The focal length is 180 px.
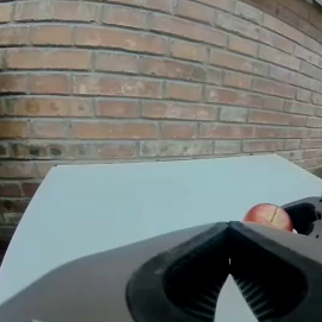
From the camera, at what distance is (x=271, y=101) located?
21.31 inches

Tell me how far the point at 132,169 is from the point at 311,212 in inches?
17.24

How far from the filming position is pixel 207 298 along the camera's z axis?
86 mm

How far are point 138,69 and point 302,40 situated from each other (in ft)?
2.05

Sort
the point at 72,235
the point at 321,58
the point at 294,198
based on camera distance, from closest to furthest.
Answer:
the point at 72,235
the point at 294,198
the point at 321,58

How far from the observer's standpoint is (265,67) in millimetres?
482

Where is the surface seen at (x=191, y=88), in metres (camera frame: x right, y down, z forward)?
(0.080, -0.207, 0.486)

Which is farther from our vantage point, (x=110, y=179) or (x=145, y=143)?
(x=145, y=143)

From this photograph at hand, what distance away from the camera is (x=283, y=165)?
0.54 m

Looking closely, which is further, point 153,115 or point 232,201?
point 153,115

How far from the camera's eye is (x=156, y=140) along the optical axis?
0.54 meters

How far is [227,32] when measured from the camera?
16.65 inches

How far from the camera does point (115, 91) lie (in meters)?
0.46

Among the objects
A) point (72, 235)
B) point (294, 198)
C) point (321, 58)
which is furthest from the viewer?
point (321, 58)

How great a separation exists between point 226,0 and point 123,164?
56.6 cm

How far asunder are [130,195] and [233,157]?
387 mm

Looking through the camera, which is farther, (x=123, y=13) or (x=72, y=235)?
(x=123, y=13)

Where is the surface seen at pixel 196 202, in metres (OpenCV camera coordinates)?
(0.074, 0.092, 0.390)

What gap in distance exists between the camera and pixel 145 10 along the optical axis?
37.9 centimetres

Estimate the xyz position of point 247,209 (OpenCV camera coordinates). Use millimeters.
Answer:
(181, 112, 356)

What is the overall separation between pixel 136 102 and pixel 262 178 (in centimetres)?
41.8

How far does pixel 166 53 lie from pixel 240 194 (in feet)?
1.36

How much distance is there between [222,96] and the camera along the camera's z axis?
1.672 ft
